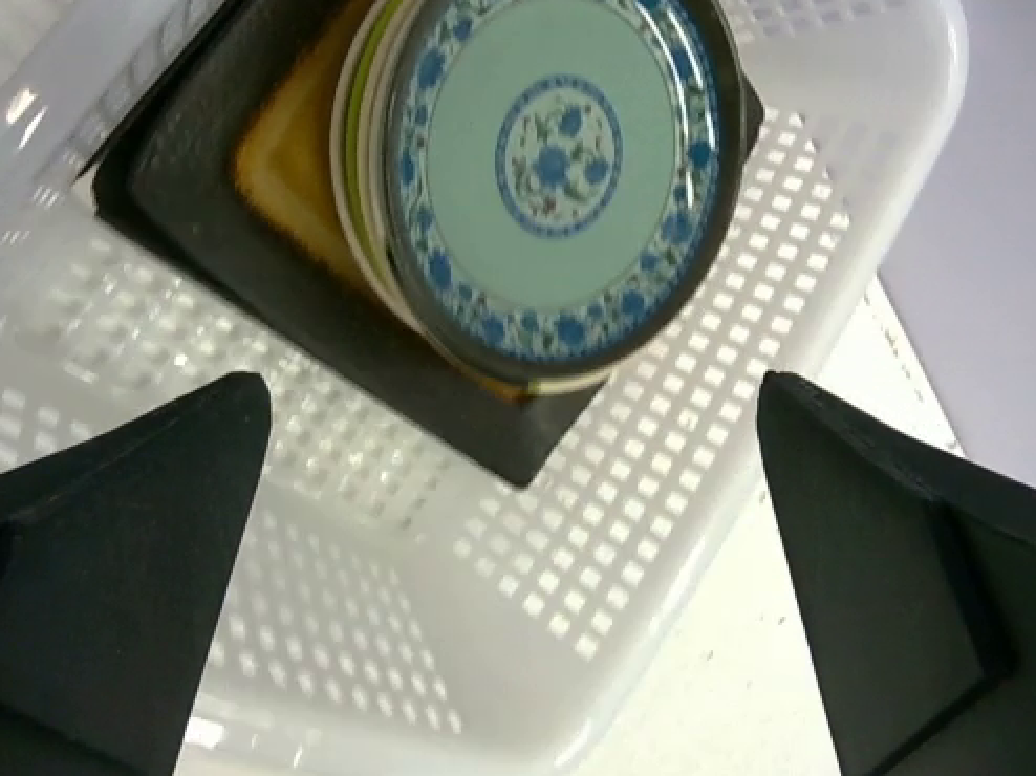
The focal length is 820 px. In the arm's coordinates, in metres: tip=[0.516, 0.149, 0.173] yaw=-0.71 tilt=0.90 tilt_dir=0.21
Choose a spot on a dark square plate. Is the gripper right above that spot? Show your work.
Dark square plate: pixel (204, 187)
Going straight down, the gripper lands at: (263, 280)
Gap right in the picture ≈ -0.016 m
Gap up in the picture ≈ 0.030 m
Picture right, in the arm's axes = (cos(yaw), sin(yaw)) = (cos(-0.71), sin(-0.71)) = (0.758, -0.652)
Picture up, in the arm's axes = (-sin(yaw), cos(yaw)) = (0.652, 0.758)
Move = gap right × picture right + gap up × picture up = -0.016 × (0.758, -0.652) + 0.030 × (0.652, 0.758) = (0.007, 0.033) m
New position = tip + move = (0.516, 0.149) + (0.007, 0.033) = (0.523, 0.182) m
Length of the move = √(0.007² + 0.033²) = 0.034 m
Lined up (within 0.02 m)? 0.034 ≥ 0.02, so no
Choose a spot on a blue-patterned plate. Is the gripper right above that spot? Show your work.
Blue-patterned plate: pixel (558, 162)
Going straight down, the gripper lands at: (263, 280)
Gap right in the picture ≈ 0.091 m
Gap up in the picture ≈ 0.034 m
Picture right, in the arm's axes = (cos(yaw), sin(yaw)) = (cos(-0.71), sin(-0.71)) = (0.758, -0.652)
Picture up, in the arm's axes = (-sin(yaw), cos(yaw)) = (0.652, 0.758)
Move = gap right × picture right + gap up × picture up = 0.091 × (0.758, -0.652) + 0.034 × (0.652, 0.758) = (0.091, -0.034) m
New position = tip + move = (0.516, 0.149) + (0.091, -0.034) = (0.607, 0.115) m
Length of the move = √(0.091² + (-0.034)²) = 0.097 m
Lined up (within 0.02 m)? 0.097 ≥ 0.02, so no
